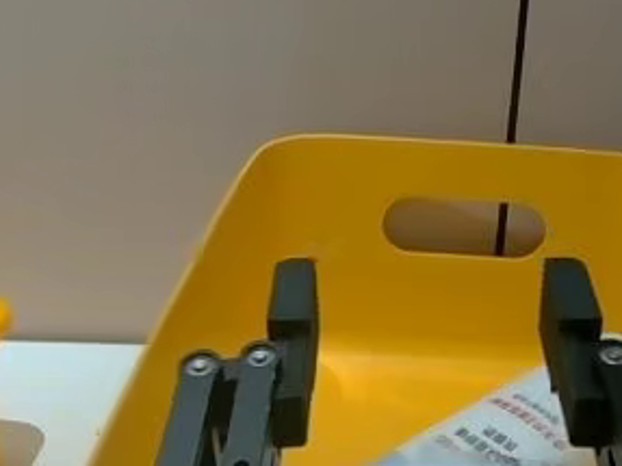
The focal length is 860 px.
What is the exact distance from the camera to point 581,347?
15.6 cm

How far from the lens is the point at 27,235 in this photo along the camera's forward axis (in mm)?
444

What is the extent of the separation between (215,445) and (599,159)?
0.998ft

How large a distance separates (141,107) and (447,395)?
7.91 inches

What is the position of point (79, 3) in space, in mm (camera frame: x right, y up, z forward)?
(-107, 106, 392)

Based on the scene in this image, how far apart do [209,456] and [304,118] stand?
0.933 ft

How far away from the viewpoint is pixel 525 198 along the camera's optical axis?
0.408m

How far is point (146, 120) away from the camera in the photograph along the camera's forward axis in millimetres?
416

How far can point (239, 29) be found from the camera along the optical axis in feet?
1.298

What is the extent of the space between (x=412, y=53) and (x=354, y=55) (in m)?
0.028

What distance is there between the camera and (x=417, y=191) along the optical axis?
408mm

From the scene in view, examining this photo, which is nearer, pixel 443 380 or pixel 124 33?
pixel 124 33

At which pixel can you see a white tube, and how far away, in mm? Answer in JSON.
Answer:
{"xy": [495, 423], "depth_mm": 352}

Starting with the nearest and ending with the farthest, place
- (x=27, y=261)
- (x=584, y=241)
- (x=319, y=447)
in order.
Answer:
(x=319, y=447) < (x=584, y=241) < (x=27, y=261)

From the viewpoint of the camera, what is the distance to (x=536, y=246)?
0.439 meters

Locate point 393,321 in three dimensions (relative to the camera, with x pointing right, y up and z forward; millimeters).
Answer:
(42, -44, 435)

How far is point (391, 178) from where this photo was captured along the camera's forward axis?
0.405 m
